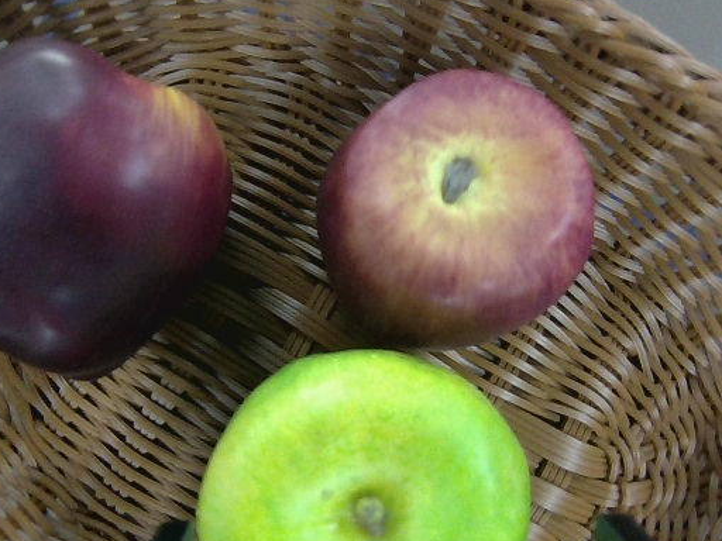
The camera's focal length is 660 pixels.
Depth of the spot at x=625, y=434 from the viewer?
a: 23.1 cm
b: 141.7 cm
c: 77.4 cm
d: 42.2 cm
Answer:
a: 23.1 cm
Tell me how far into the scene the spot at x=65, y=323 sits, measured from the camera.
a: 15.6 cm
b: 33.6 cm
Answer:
a: 15.6 cm
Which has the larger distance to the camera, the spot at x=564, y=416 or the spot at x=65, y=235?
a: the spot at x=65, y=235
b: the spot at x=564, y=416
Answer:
b: the spot at x=564, y=416
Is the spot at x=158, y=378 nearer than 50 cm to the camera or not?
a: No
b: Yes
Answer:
b: Yes
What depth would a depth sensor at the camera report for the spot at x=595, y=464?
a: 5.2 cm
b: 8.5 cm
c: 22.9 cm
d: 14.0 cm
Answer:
c: 22.9 cm
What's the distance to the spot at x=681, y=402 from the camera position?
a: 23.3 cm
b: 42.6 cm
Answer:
a: 23.3 cm
